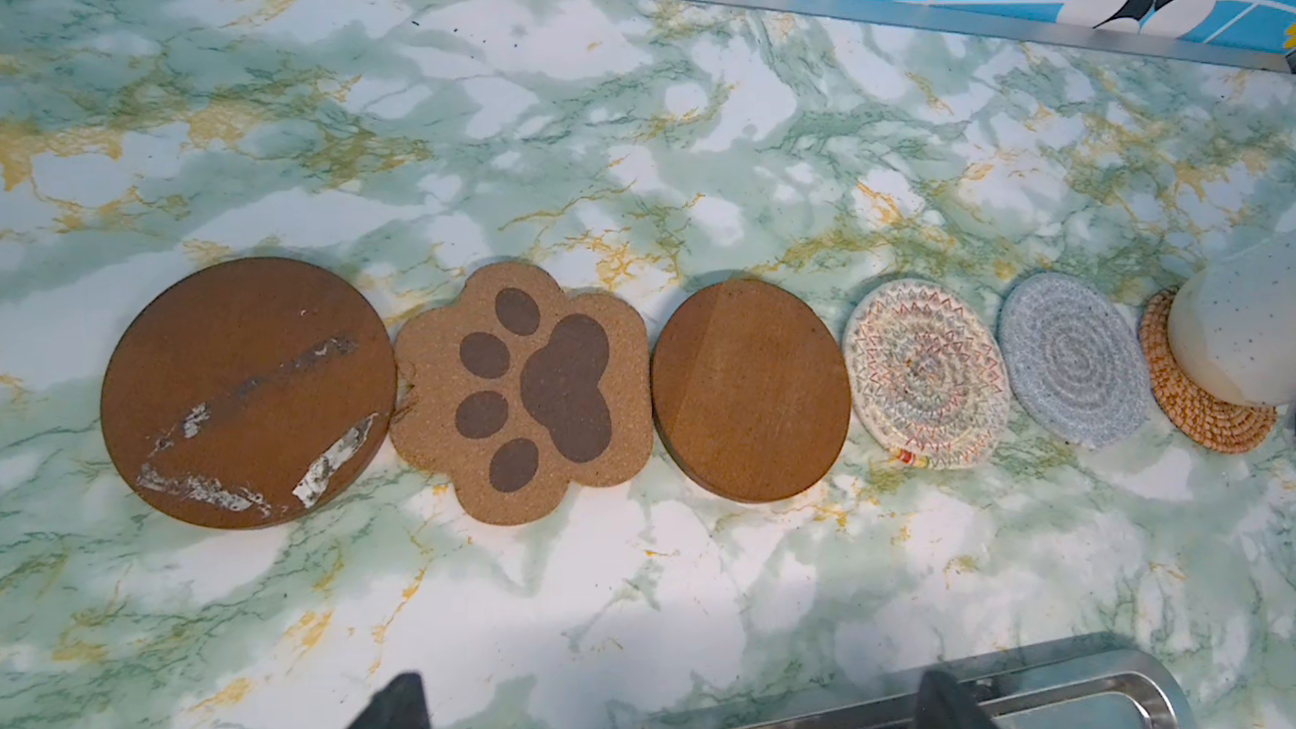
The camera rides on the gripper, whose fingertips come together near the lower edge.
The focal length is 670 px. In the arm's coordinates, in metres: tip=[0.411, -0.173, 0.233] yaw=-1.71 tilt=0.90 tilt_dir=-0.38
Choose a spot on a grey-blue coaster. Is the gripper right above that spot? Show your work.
Grey-blue coaster: at (1073, 358)
Spot straight below the gripper: (512, 653)
Offset right in the image ≈ 0.327 m
Offset up in the image ≈ 0.152 m
Image right, in the arm's axes = (cos(yaw), sin(yaw)) = (cos(-1.71), sin(-1.71)) = (-0.139, -0.990)
Image up, in the arm's axes = (-sin(yaw), cos(yaw)) = (0.990, -0.139)
Move = offset right × image right + offset up × image up = 0.327 × (-0.139, -0.990) + 0.152 × (0.990, -0.139) = (0.105, -0.345) m
Target = tip + move = (0.411, -0.173) + (0.105, -0.345) = (0.516, -0.518) m
Distance to move = √(0.105² + (-0.345)²) = 0.361 m
Lined up (within 0.02 m)? 0.361 ≥ 0.02, so no
